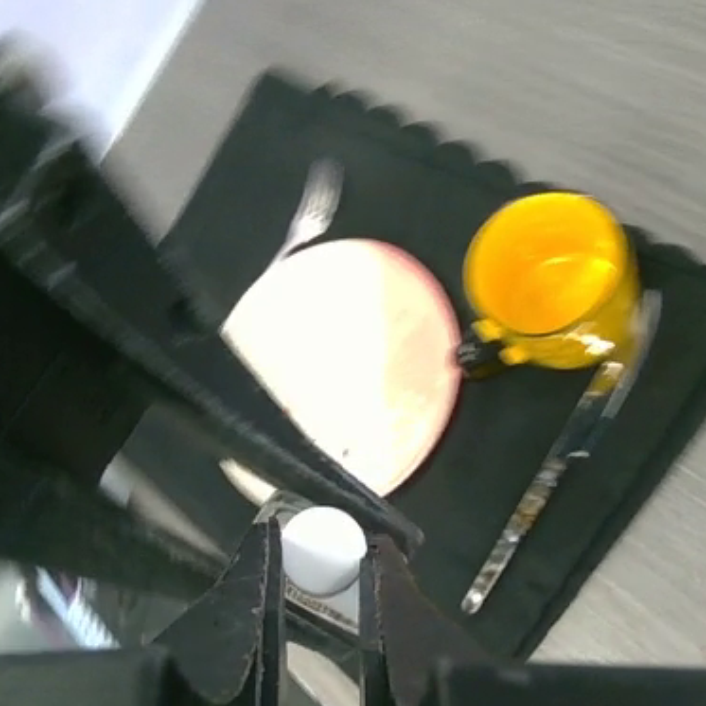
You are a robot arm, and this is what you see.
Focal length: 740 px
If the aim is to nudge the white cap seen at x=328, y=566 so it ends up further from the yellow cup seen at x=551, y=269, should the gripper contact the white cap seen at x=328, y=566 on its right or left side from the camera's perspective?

right

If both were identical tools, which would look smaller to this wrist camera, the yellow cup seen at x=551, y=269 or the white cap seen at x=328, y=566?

the yellow cup

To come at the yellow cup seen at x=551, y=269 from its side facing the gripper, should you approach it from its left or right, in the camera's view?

left

